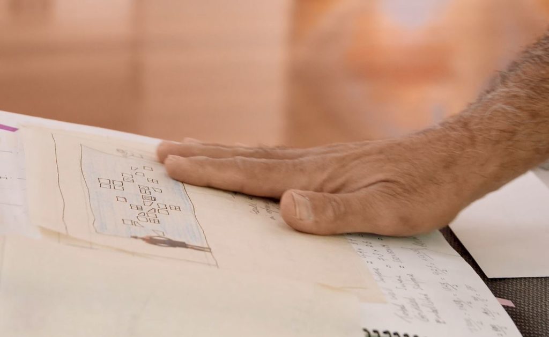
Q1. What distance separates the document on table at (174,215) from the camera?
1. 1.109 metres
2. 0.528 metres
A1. 2

